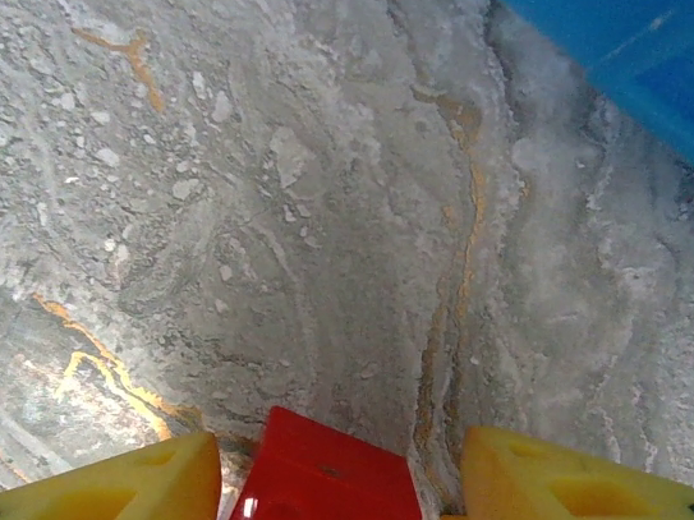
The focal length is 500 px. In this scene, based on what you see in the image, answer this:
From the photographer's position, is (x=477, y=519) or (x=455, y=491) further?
(x=455, y=491)

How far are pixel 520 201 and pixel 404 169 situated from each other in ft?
0.079

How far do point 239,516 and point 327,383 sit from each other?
3.0 centimetres

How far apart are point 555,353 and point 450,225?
0.035m

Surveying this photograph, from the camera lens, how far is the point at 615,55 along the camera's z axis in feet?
0.226

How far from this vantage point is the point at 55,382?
0.101 meters

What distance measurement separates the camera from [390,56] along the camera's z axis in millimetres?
95

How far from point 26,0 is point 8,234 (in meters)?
0.044

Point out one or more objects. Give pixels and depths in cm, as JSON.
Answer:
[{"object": "red brick", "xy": [315, 500], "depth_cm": 8.4}]

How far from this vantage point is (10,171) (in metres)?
0.095

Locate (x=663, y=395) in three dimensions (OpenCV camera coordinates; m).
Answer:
(0.068, 0.029, 0.107)

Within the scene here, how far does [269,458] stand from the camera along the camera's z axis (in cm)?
8.7

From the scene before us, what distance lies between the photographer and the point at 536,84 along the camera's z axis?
97 mm

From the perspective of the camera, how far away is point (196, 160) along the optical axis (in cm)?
9.6

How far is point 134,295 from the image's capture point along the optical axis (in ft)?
0.326

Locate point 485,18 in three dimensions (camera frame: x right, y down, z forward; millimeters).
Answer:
(26, -46, 95)
